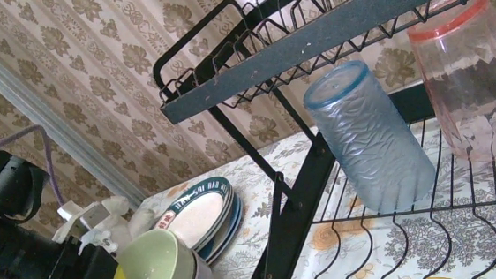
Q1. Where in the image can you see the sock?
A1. This photo doesn't show any sock.

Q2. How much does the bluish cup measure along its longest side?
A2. Probably 157 mm.

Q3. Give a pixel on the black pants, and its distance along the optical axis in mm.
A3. This photo doesn't show any black pants.

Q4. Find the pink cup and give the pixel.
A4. (x=469, y=79)

